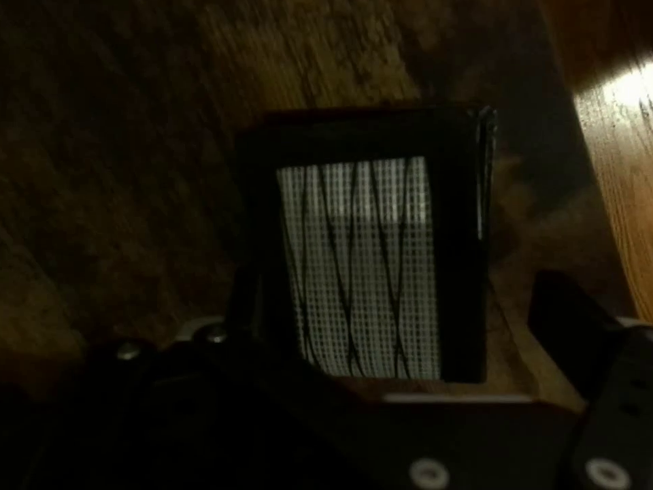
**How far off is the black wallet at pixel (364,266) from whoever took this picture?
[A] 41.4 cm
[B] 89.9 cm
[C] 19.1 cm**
[C]

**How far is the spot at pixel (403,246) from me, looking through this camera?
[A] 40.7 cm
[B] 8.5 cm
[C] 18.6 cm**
[C]

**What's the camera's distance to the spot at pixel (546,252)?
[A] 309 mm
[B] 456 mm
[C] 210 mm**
[C]

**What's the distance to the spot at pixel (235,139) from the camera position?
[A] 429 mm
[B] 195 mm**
[B]

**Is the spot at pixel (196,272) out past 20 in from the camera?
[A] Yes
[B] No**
[B]

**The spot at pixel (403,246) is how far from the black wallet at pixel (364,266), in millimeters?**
17 mm

